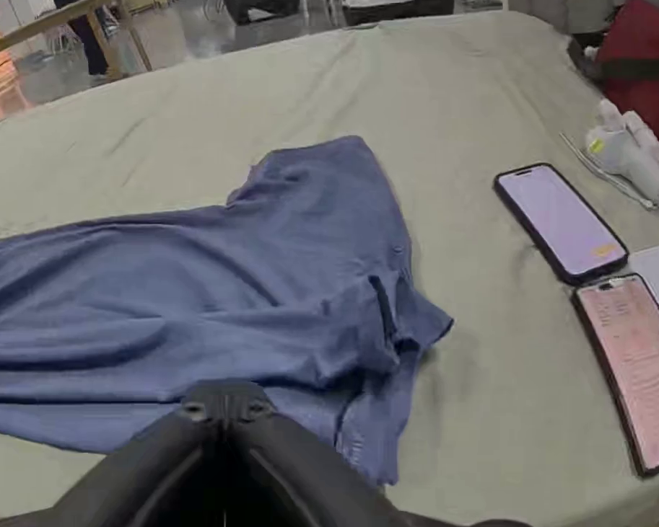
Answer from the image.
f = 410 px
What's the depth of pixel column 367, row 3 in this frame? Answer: roughly 2.115m
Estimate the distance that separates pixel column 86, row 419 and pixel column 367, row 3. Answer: roughly 2.518m
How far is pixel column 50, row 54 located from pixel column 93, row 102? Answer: roughly 6.618m
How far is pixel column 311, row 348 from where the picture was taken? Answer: roughly 0.296m
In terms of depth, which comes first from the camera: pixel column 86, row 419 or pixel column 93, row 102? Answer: pixel column 86, row 419
